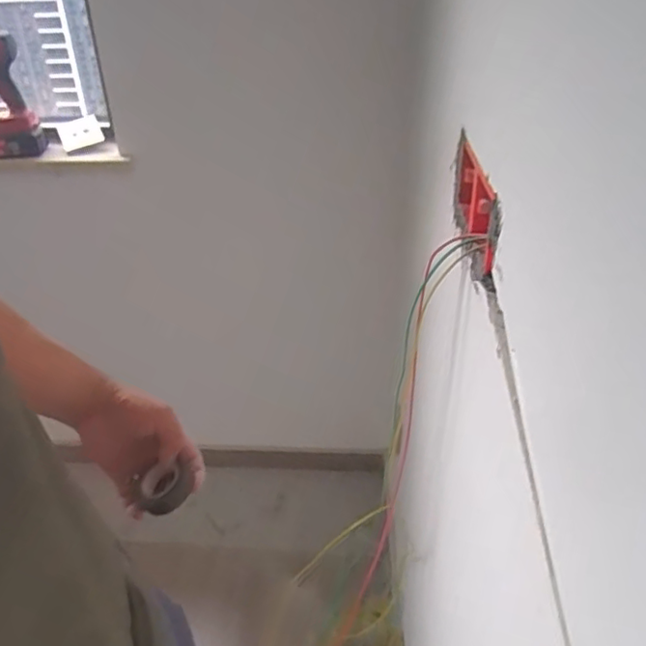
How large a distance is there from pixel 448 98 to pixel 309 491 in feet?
3.878

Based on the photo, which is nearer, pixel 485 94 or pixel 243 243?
pixel 485 94

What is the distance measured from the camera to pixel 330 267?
1.158 meters

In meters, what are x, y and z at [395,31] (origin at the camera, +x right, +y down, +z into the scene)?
(0.076, -0.309, 0.634)

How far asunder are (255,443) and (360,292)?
57.3 centimetres

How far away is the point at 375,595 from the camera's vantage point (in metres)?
1.309

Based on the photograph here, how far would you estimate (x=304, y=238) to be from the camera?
116.3 cm

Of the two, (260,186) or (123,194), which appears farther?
(123,194)

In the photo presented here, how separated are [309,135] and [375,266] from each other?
10.36 inches

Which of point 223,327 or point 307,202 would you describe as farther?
point 223,327

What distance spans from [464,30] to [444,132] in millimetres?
205

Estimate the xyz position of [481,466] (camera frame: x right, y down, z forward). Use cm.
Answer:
(22.8, 20.8, 87.8)

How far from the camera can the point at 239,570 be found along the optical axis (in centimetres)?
143.7

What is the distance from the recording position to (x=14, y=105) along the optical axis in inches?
47.82

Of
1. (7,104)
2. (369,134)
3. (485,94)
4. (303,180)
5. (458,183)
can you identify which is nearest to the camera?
(485,94)

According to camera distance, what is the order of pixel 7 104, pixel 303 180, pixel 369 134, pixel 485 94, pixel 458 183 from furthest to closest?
pixel 7 104, pixel 303 180, pixel 369 134, pixel 458 183, pixel 485 94

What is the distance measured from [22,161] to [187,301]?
0.459m

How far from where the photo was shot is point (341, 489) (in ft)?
5.316

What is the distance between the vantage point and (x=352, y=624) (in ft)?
4.240

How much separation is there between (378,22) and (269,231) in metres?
0.583

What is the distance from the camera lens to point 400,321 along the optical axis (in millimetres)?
1122

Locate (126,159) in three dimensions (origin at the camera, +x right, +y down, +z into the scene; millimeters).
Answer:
(-418, -348, 1253)

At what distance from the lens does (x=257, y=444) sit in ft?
4.997
